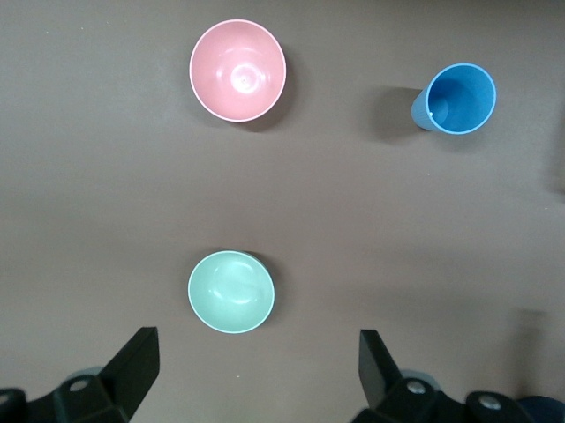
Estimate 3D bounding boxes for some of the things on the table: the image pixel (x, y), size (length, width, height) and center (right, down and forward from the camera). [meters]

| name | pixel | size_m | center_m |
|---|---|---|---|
| blue plastic cup | [460, 99] | [0.089, 0.080, 0.101] | [0.218, -0.147, 0.458] |
| pink bowl | [237, 70] | [0.133, 0.132, 0.043] | [-0.063, -0.202, 0.501] |
| mint green bowl | [231, 292] | [0.134, 0.126, 0.038] | [-0.082, 0.129, 0.558] |

